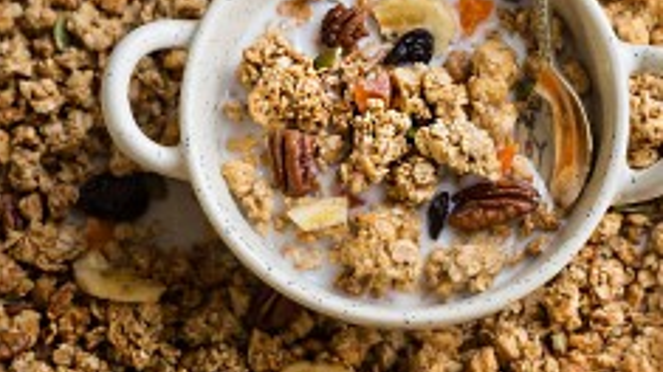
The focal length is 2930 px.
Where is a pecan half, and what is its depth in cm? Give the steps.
Location: (492, 204)
Endpoints: (449, 215), (537, 195)
Size in pixels = √((537 − 449)² + (215 − 195)²) = 90 px
True size ≈ 2.7 cm
Depth = focal length × true size / size in pixels = 2930 × 2.7 / 90 = 87.9 cm
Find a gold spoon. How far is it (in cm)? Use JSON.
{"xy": [545, 60], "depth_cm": 89.7}
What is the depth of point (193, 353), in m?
0.911
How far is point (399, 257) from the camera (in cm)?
88.0
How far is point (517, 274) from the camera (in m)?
0.883
